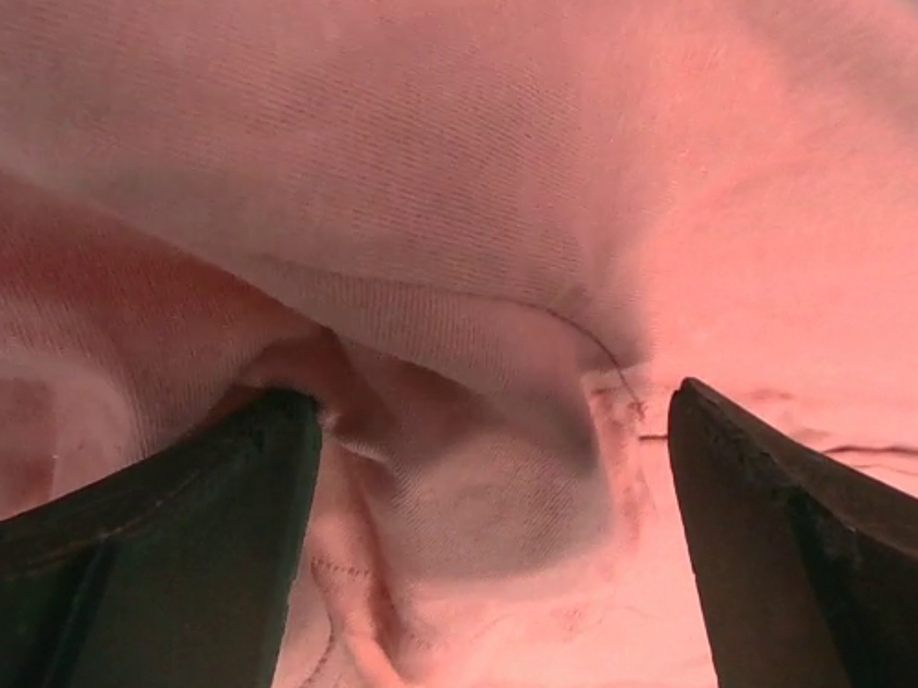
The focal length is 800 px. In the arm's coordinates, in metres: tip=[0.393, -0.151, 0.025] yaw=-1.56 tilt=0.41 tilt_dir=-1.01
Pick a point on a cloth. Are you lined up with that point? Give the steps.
Cloth: pixel (455, 133)
Going straight down, the gripper lands at: (489, 383)
Offset right in the image ~ -0.004 m
Offset up in the image ~ 0.052 m
Image right, in the arm's axes = (cos(yaw), sin(yaw)) = (cos(-1.56), sin(-1.56)) = (0.011, -1.000)
Image up, in the arm's axes = (-sin(yaw), cos(yaw)) = (1.000, 0.011)
Move = offset right * image right + offset up * image up = -0.004 * (0.011, -1.000) + 0.052 * (1.000, 0.011) = (0.052, 0.005) m
New position = tip + move = (0.393, -0.151) + (0.052, 0.005) = (0.445, -0.146) m
Distance to move = sqrt(0.052**2 + 0.005**2) = 0.052 m
Lined up (within 0.02 m)? 0.052 >= 0.02, so no
